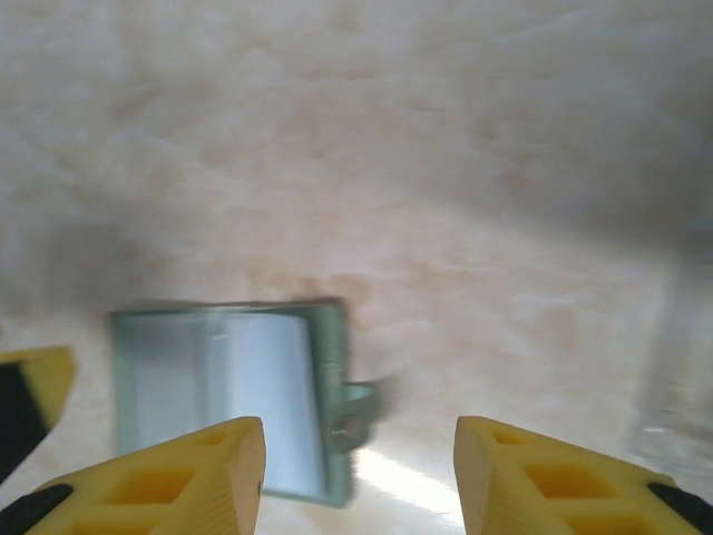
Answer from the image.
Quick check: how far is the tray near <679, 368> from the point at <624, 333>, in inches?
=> 0.9
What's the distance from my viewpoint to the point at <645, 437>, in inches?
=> 7.0
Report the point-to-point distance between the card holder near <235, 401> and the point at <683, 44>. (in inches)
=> 10.6
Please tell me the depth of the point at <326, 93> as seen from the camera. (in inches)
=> 9.2
